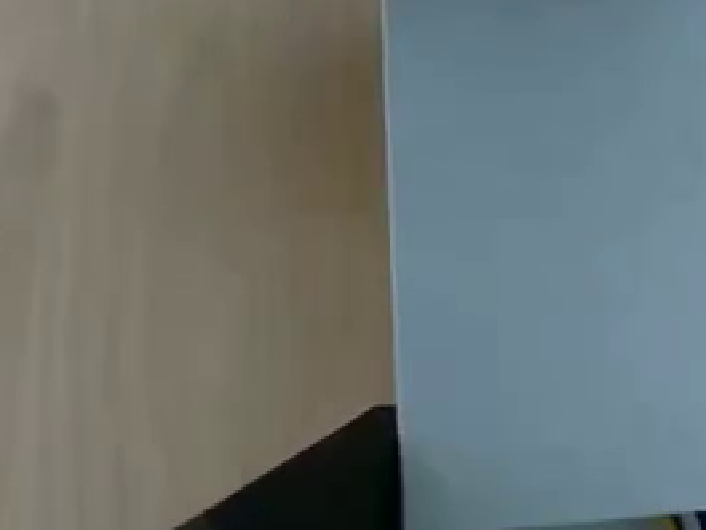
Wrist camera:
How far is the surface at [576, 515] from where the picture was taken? The camera is 0.087 m from the surface at [576, 515].
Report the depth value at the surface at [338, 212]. About 0.186 m from the camera.
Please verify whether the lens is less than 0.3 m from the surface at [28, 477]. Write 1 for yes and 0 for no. 1
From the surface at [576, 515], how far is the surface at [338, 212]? Roughly 0.109 m in a straight line.
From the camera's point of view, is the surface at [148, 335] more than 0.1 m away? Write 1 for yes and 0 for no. 1
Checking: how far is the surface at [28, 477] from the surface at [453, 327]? roughly 0.114 m
